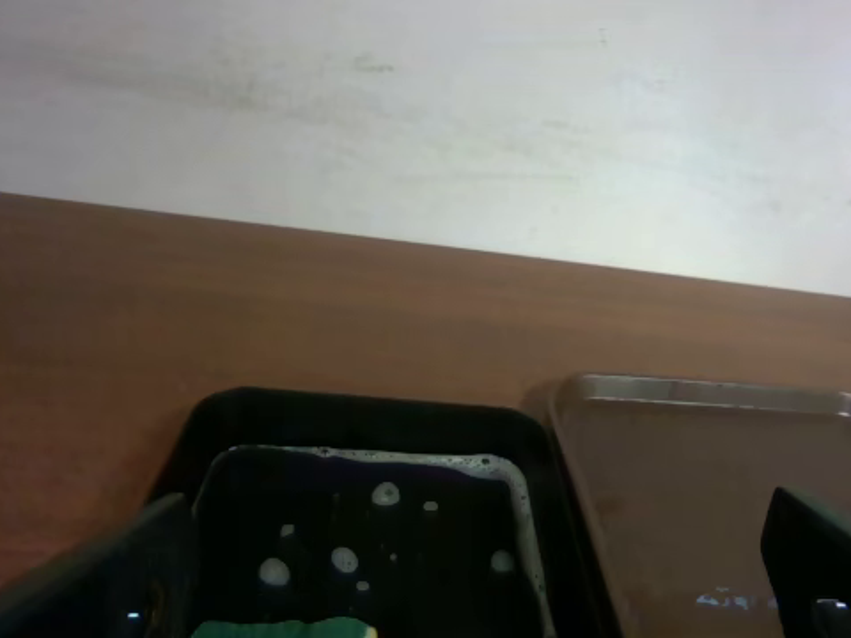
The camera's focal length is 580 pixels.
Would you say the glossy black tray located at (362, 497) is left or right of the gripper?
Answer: left
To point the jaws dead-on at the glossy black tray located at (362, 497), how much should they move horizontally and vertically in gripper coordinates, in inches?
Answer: left: 2.6 in, down: 5.8 in
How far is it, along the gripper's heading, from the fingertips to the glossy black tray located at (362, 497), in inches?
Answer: 6.4 in
